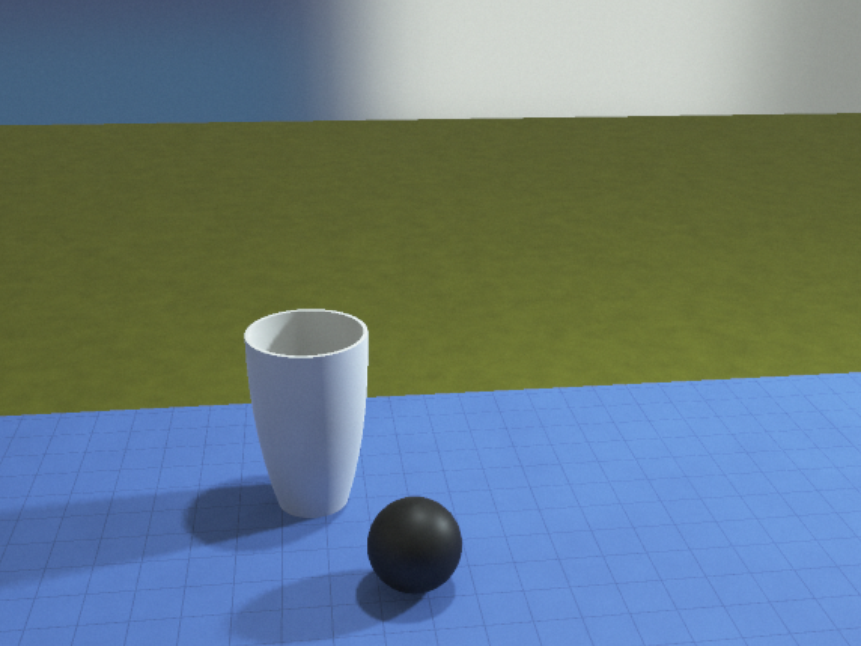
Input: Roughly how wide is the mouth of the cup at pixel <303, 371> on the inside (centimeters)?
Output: about 6.7 centimetres
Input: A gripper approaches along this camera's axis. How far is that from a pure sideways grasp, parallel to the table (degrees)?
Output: about 23°
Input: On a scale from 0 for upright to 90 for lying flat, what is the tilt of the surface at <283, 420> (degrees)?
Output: about 4°
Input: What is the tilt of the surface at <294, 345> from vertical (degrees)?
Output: about 2°
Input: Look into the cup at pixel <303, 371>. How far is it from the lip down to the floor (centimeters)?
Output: about 11.2 centimetres
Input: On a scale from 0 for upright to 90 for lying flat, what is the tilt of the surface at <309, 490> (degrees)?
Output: about 12°
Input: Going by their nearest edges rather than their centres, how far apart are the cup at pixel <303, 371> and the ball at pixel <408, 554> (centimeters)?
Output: about 5.4 centimetres
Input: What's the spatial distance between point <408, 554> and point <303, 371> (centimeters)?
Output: about 12.0 centimetres
